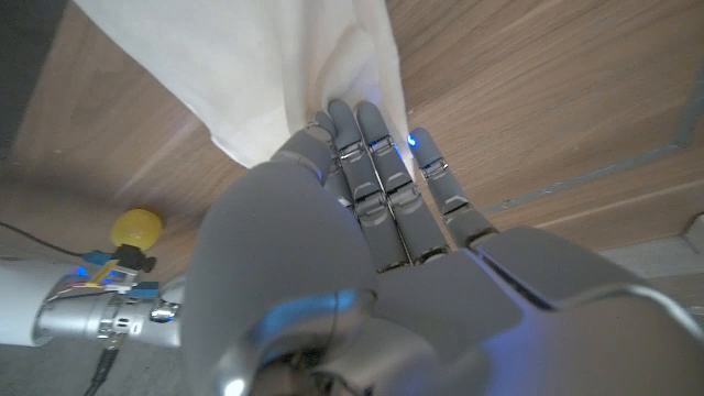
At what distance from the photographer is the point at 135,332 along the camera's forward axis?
27.5 centimetres

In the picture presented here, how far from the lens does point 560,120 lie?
0.27 m

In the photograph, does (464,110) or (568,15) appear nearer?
(568,15)

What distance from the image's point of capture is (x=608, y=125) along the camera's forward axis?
26.8 centimetres

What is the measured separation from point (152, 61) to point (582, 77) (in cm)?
40.1

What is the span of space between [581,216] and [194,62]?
1.841 feet

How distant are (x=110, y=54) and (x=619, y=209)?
2.189 ft

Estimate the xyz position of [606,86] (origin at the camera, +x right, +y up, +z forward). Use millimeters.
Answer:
(250, 105, 236)

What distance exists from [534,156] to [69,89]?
20.47 inches

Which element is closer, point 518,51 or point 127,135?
point 518,51

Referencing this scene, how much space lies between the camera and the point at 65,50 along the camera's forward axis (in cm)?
22.1

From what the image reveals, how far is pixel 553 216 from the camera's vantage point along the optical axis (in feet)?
1.30

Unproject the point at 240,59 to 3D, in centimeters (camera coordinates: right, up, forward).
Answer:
(-9.7, 12.1, 22.3)

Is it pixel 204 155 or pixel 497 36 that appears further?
pixel 204 155

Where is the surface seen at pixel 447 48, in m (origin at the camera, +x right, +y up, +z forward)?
(0.088, 0.125, 0.214)

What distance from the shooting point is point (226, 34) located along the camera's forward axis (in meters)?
0.21

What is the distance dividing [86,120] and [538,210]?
61.4 centimetres

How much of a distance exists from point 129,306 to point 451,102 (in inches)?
15.99

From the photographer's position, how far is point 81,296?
26.8cm

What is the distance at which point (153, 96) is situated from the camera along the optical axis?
25.3 cm

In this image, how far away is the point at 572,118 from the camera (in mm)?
262
